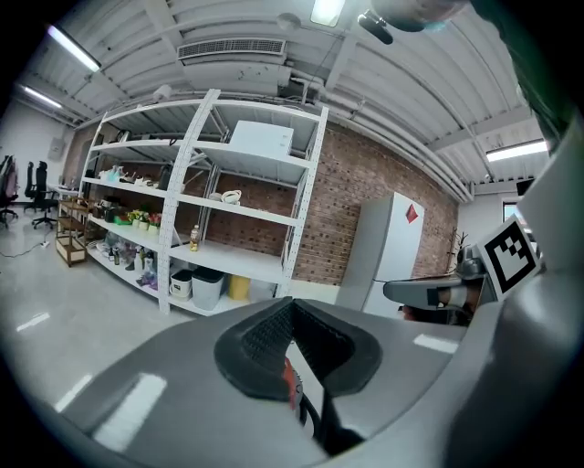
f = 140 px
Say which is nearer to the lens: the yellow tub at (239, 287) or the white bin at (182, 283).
In the depth comparison of the yellow tub at (239, 287) and the white bin at (182, 283), the closer one is the white bin.
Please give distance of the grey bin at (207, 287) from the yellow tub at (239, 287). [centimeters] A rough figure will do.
The segment joining the grey bin at (207, 287) and the yellow tub at (239, 287) has a length of 32cm.
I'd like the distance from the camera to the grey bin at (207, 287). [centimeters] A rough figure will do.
The distance from the camera to the grey bin at (207, 287) is 86cm.
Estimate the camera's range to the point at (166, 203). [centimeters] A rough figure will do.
The point at (166, 203) lies at roughly 80cm from the camera.
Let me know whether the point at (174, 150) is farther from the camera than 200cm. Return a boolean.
false
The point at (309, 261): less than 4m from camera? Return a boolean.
true
